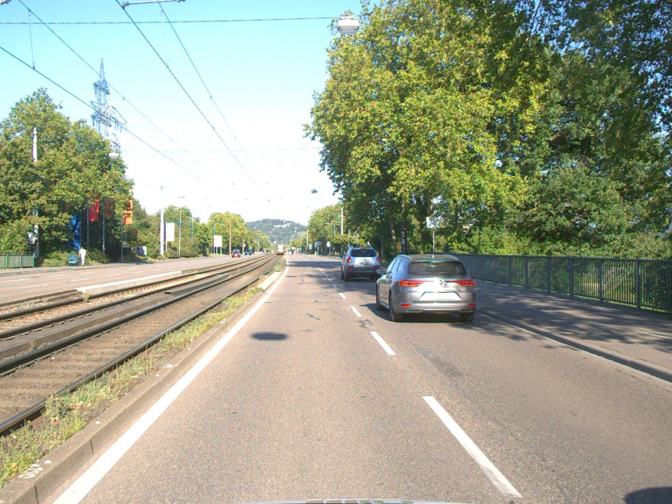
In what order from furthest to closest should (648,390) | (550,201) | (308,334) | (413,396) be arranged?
(550,201), (308,334), (648,390), (413,396)

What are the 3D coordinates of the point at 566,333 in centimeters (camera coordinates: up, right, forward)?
(-141, 418, 1236)

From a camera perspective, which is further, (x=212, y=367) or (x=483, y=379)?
(x=212, y=367)

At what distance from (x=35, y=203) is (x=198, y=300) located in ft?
131

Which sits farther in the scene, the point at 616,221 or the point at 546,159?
the point at 546,159

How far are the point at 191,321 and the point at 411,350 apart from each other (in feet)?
21.7

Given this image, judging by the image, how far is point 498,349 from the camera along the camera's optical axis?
10.9 meters

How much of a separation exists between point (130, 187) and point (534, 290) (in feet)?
167

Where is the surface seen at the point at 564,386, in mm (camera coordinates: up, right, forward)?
(-1473, 2632, 7872)

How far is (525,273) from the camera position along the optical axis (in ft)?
82.6

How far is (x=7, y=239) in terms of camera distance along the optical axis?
5123 centimetres

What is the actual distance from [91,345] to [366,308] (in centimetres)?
806

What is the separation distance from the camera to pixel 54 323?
1514 cm

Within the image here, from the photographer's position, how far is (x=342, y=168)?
170 ft

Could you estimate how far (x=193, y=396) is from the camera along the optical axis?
7.15 metres

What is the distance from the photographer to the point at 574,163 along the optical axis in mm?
55310

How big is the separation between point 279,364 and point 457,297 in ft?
18.5

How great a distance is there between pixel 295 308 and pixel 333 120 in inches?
1112

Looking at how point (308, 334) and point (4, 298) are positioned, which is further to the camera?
point (4, 298)

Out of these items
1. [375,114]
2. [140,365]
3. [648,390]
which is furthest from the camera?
[375,114]

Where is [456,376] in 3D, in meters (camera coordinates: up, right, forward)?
(-1.47, 1.50, 8.48)

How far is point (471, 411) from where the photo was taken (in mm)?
6608

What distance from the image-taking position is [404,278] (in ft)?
46.5
